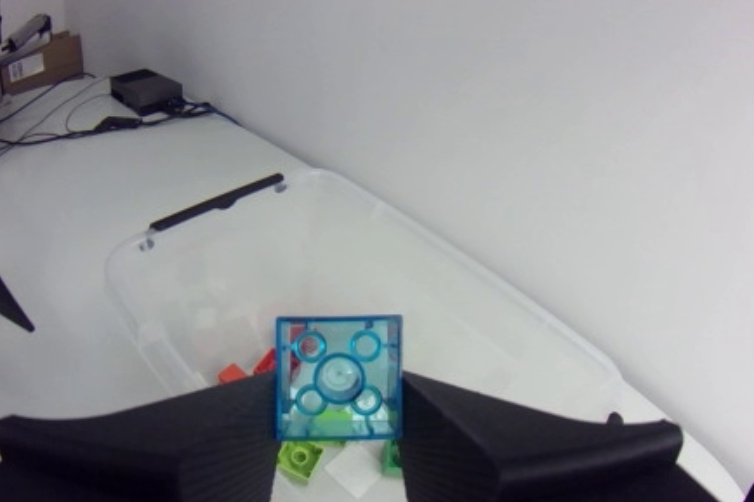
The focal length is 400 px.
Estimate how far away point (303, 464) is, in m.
0.284
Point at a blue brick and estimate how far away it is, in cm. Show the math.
Position in the image: (339, 381)
Edges: (275, 378), (402, 378)
Apparent size = 402 - 275 = 127 px
True size: about 3.1 cm
Depth = focal length * true size / apparent size = 400 * 3.1 / 127 = 9.8 cm
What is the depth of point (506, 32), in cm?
36.8
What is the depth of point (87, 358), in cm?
33.5
